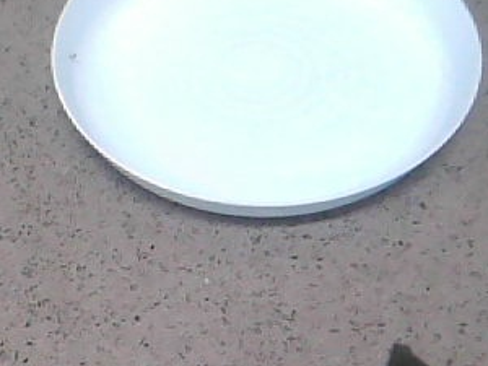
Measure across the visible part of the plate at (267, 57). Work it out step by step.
Real span: about 18.2 cm
Edge pixels: (51, 65), (480, 65)
Span in the image = 480 - 51 = 429 px
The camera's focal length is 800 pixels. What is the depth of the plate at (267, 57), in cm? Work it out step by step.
Distance = focal length * real span / span in the image = 800 * 18.2 / 429 = 33.9 cm
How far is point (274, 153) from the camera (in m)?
0.338
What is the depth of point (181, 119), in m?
0.353
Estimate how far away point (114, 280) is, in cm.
30.7
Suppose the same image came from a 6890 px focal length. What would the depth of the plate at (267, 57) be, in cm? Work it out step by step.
Distance = focal length * real span / span in the image = 6890 * 18.2 / 429 = 292.3 cm
